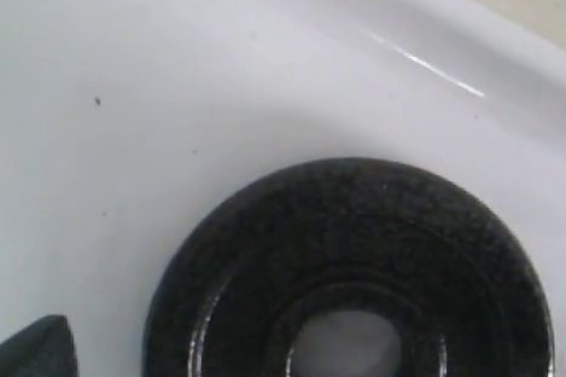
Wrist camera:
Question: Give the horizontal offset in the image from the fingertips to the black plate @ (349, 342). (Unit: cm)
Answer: 0.4 cm to the right

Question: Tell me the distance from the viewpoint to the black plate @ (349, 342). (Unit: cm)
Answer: About 14.5 cm

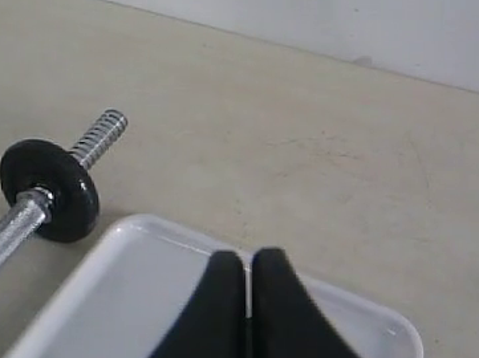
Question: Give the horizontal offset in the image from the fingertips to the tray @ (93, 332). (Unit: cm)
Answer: 11.5 cm to the left

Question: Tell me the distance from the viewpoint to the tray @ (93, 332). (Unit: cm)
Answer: About 48.7 cm

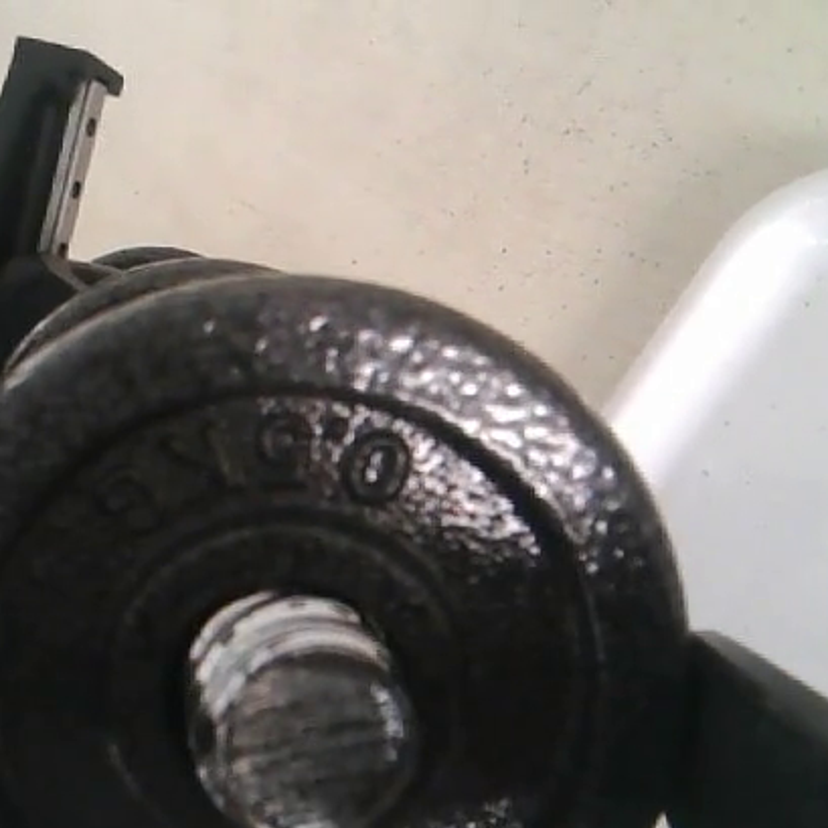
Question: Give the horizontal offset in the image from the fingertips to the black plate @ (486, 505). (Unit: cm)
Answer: 1.9 cm to the right

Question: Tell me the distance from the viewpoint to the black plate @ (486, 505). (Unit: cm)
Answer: About 10.2 cm

